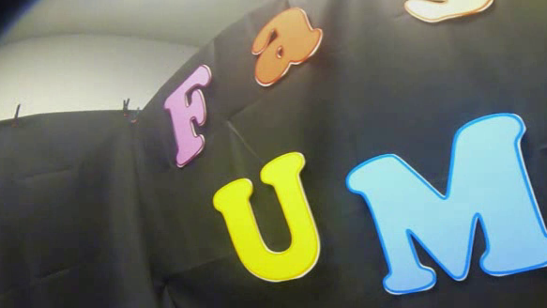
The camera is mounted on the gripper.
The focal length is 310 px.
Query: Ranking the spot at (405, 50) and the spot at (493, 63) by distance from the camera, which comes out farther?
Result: The spot at (405, 50)
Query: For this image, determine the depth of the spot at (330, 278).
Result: 0.565m
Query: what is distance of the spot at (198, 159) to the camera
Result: 0.878m
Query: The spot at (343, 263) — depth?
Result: 0.550m
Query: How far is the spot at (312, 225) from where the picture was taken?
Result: 0.605m
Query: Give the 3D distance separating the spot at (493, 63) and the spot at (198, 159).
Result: 0.773m
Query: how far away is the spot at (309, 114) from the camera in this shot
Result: 0.646m
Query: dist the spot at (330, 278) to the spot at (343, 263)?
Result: 0.053m
